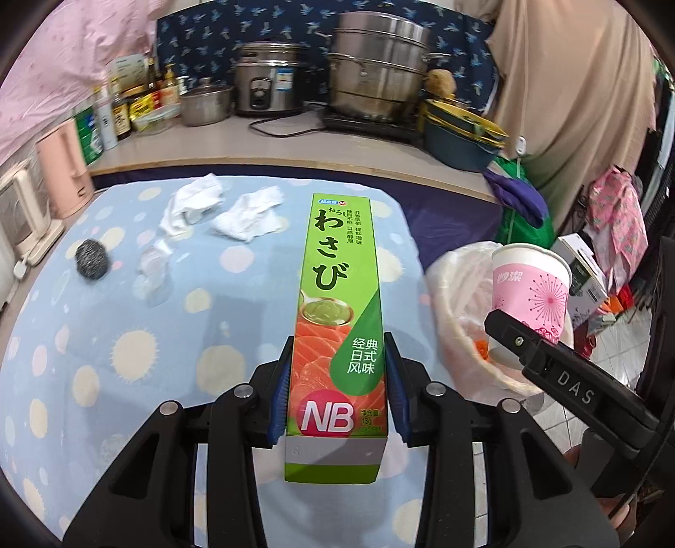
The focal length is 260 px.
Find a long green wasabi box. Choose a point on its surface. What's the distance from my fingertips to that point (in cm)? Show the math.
Where the fingertips would meet: pixel (337, 340), depth ≈ 13.1 cm
Long green wasabi box: pixel (340, 295), depth ≈ 11.9 cm
Forward = object depth - fingertip depth = 11.9 - 13.1 = -1.2 cm
Right of the fingertips ≈ 0.1 cm
Down from the fingertips ≈ -2.5 cm
Straight-line distance = √(forward² + right² + down²) = √((-1.2)² + 0.1² + (-2.5)²) = 2.8 cm
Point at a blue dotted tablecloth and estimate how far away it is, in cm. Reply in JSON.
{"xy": [127, 346], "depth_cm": 20.7}
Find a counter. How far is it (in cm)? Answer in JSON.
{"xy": [295, 148], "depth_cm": 51.7}
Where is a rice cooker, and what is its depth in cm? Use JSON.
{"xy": [268, 82], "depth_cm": 58.2}
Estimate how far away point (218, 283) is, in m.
0.29
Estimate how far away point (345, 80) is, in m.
0.53
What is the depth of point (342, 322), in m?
0.11
